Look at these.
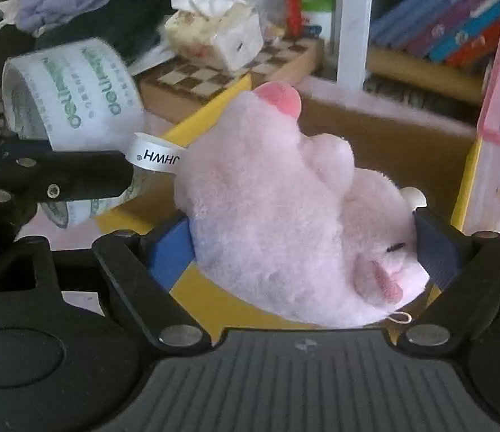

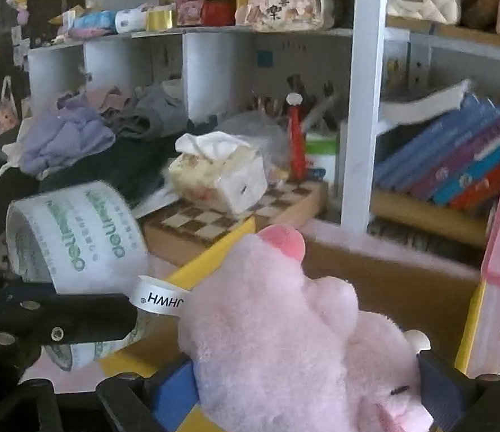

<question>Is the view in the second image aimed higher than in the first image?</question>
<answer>Yes.</answer>
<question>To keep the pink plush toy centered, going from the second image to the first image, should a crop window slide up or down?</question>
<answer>Up.</answer>
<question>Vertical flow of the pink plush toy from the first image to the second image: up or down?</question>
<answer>Down.</answer>
